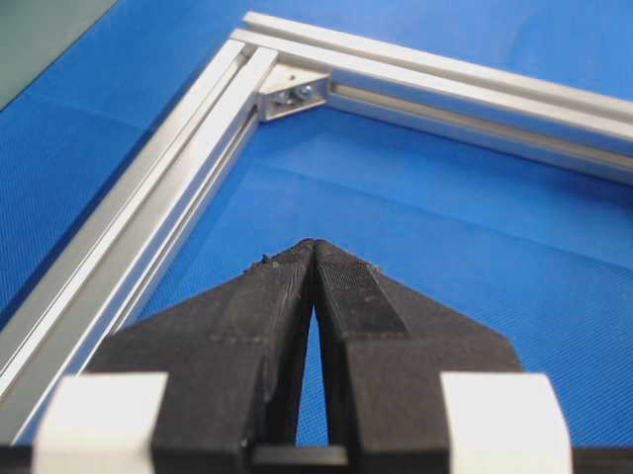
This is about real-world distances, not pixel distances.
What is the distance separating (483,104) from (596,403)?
155 millimetres

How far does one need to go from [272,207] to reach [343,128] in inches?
2.74

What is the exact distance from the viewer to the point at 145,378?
0.069 metres

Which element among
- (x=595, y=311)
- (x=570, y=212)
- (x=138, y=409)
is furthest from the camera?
(x=570, y=212)

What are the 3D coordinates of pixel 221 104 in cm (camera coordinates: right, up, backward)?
(-4.3, 6.7, -32.5)

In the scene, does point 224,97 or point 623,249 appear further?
point 224,97

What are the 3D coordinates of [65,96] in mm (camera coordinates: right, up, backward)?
(-138, 79, -363)

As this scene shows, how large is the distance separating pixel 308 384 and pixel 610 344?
0.127m

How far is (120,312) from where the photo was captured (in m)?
0.256

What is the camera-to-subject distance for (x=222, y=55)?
13.91 inches

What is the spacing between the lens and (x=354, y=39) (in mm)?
359

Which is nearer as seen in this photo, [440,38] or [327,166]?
[327,166]

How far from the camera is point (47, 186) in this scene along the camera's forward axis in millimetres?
318

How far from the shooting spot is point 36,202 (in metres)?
0.311

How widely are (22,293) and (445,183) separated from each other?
20.7 cm

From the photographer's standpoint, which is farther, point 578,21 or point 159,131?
point 578,21

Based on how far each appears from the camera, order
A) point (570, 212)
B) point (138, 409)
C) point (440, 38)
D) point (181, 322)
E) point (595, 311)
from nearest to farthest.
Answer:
1. point (138, 409)
2. point (181, 322)
3. point (595, 311)
4. point (570, 212)
5. point (440, 38)

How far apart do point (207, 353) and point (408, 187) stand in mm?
254

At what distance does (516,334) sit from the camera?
0.262 meters

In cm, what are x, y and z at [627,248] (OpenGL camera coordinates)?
(15.1, -0.7, -29.4)

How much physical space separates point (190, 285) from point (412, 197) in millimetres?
117

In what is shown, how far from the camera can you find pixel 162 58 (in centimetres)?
38.9

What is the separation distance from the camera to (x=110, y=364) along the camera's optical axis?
0.237 ft
